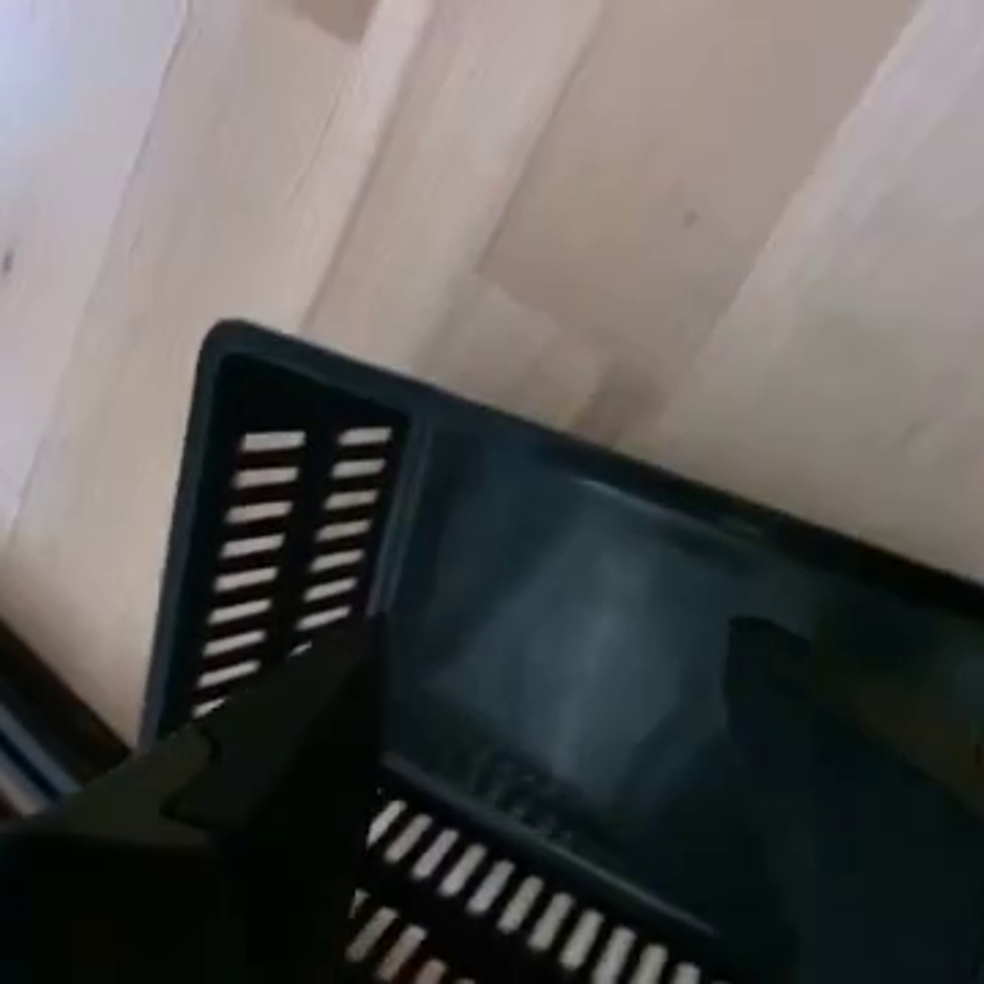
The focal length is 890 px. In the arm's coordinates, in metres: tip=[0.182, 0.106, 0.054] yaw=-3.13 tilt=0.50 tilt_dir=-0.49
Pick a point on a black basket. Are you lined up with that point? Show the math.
Black basket: pixel (558, 572)
Where the gripper would land: (672, 567)
Error right in the image ≈ -0.023 m
Error up in the image ≈ -0.003 m
Image right, in the arm's axes = (cos(yaw), sin(yaw)) = (cos(-3.13), sin(-3.13)) = (-1.000, -0.012)
Image up, in the arm's axes = (-sin(yaw), cos(yaw)) = (0.012, -1.000)
Move = error right · image right + error up · image up = -0.023 · (-1.000, -0.012) + (-0.003) · (0.012, -1.000) = (0.023, 0.003) m
New position = tip + move = (0.182, 0.106) + (0.023, 0.003) = (0.205, 0.109) m
Length of the move = √(0.023² + 0.003²) = 0.023 m
Lined up (within 0.02 m)? 0.023 ≥ 0.02, so no
